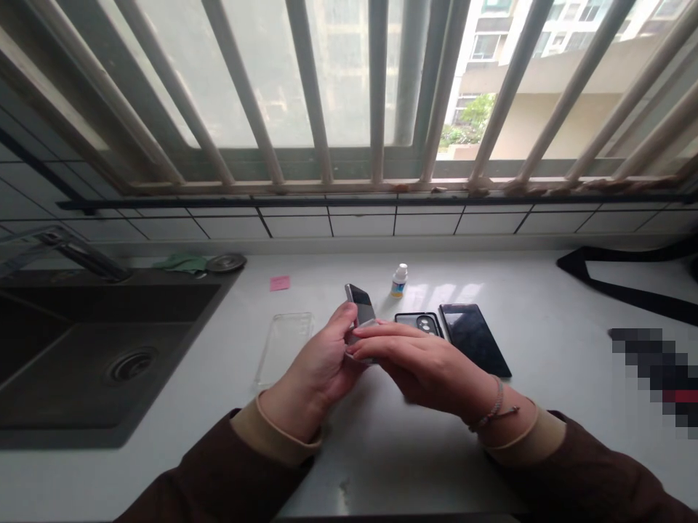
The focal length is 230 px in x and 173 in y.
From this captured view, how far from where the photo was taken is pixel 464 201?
480 mm

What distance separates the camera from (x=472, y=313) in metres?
0.409

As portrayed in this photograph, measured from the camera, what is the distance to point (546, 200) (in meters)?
0.468

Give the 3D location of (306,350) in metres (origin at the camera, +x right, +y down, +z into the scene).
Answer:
(-0.047, 0.135, 0.270)

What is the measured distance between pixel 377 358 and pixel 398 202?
402mm

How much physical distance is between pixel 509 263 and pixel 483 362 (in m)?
0.335

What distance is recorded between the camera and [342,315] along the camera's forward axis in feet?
0.970

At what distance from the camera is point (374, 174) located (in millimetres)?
464

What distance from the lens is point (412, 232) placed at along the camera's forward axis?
55.7 centimetres

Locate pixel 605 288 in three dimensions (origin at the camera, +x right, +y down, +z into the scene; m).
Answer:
(0.535, 0.075, 0.440)

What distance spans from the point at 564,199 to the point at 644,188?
14.5 cm

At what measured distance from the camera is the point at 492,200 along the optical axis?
47.3cm

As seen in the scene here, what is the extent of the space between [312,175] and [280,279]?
29.9 centimetres

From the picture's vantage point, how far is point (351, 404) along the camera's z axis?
315 mm

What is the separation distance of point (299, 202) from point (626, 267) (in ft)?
2.440

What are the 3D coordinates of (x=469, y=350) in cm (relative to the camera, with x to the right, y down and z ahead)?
(19.2, 19.0, 35.4)

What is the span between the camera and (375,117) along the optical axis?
37.4 cm

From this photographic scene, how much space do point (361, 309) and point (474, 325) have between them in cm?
20.2
